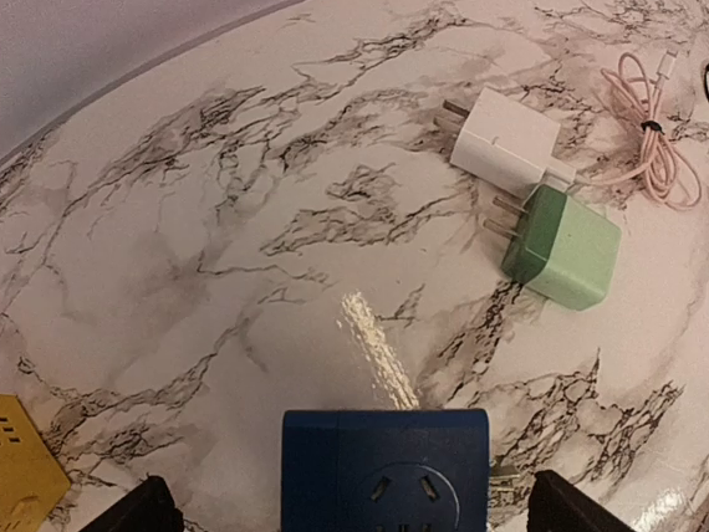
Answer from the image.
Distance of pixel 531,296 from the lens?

approx. 0.180 m

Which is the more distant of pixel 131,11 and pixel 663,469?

pixel 131,11

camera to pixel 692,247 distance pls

approx. 0.187 m

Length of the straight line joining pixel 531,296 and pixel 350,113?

approx. 0.130 m

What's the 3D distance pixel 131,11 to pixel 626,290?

approx. 0.333 m

